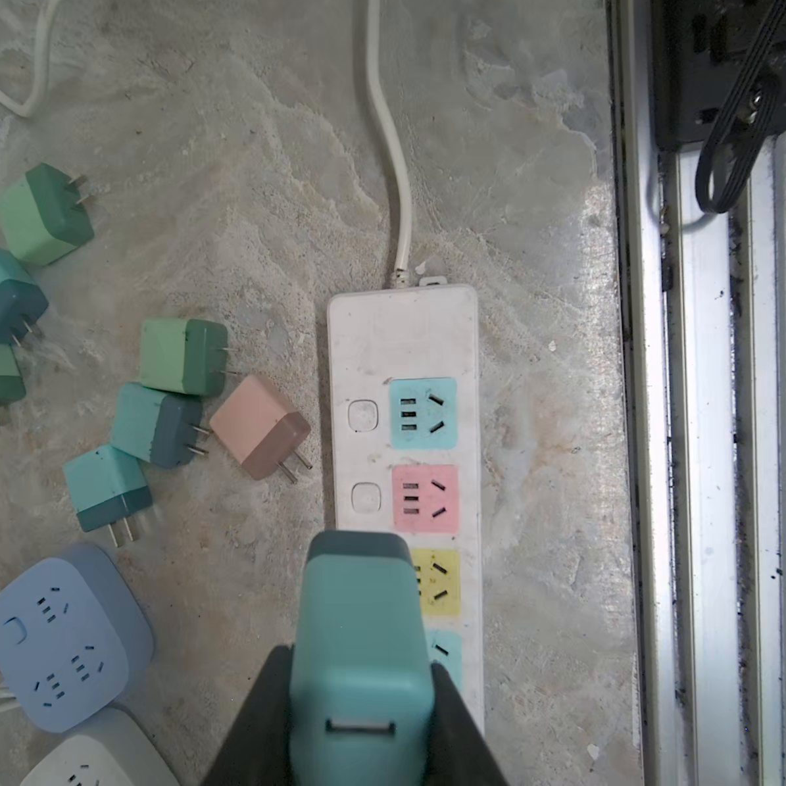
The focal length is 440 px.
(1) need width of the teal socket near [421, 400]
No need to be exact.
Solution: ~34 millimeters.
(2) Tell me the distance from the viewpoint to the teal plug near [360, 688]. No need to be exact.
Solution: ~74 millimeters.
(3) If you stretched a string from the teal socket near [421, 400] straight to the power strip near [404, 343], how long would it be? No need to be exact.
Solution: ~29 millimeters.
